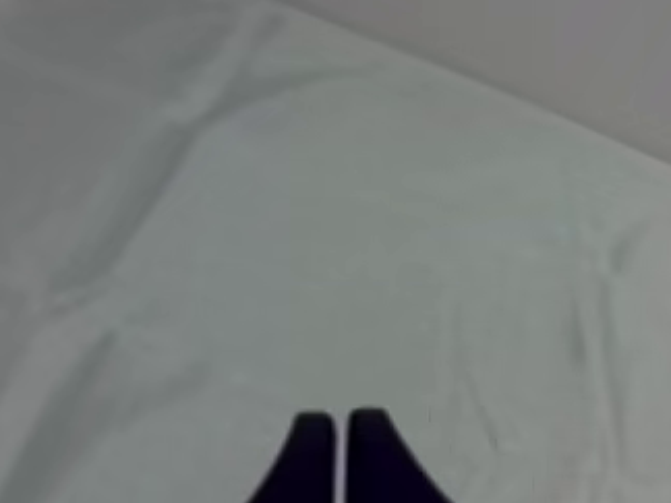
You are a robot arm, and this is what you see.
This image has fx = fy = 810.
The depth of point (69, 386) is 316 millimeters.
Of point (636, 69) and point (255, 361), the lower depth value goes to point (255, 361).
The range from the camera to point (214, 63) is 510 millimeters.
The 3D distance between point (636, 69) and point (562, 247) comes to 189 millimeters.
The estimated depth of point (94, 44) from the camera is 491 millimeters.
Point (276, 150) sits 463 millimeters from the camera.
